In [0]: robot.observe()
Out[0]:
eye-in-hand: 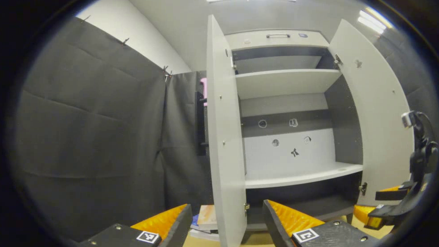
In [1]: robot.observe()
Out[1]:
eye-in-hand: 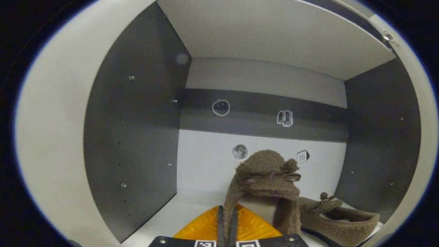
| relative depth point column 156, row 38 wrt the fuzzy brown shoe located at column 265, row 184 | 0.06 m |
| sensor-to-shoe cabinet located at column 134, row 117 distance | 0.17 m |
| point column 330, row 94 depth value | 0.35 m |
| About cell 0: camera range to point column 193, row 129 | 1.17 m |
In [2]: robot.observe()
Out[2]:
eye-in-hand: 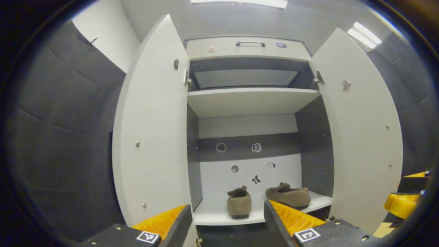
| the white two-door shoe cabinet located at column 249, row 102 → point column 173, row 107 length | 0.33 m |
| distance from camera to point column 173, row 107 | 0.32 m |
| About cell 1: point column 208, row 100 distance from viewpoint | 0.37 m |
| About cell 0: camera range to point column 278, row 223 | 0.09 m |
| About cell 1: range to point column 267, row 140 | 0.35 m |
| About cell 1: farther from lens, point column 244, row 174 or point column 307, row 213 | Point column 307, row 213 |
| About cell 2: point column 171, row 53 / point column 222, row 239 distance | 0.78 m |
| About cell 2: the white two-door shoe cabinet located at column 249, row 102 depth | 0.56 m |
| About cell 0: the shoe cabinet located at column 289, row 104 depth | 0.75 m |
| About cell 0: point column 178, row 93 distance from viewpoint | 1.30 m |
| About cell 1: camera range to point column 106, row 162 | 0.12 m |
